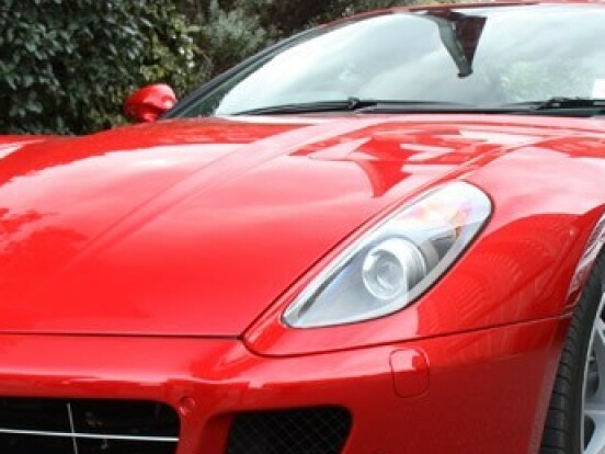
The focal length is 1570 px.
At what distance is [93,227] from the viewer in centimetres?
315

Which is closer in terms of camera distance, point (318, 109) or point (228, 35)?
point (318, 109)

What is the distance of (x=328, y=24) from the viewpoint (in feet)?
15.7

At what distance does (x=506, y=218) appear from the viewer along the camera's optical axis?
2.99 m

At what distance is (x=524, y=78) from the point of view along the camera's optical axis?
4122mm

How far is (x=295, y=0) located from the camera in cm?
1129

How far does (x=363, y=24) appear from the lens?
15.3 feet

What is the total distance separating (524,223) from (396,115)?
1.04 m

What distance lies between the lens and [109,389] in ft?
8.85

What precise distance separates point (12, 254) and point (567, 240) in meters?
1.09

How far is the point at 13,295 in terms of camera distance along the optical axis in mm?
2946

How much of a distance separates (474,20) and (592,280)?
156 cm

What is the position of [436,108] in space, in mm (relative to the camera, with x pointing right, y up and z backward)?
(345, 305, -4049)

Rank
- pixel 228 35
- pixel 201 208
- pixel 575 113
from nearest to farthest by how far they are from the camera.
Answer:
pixel 201 208 → pixel 575 113 → pixel 228 35

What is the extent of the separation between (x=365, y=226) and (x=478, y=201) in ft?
0.76

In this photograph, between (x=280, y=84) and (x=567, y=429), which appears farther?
(x=280, y=84)

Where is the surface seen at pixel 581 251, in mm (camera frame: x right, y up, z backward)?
(538, -48, -3033)

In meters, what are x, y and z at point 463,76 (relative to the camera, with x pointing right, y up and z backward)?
(0.42, 0.40, -4.16)

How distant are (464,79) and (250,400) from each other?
171cm

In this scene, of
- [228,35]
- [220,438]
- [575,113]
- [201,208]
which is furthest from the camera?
[228,35]

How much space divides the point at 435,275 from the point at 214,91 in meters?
1.86

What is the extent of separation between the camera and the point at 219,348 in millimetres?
2734

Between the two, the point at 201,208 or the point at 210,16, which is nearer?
the point at 201,208
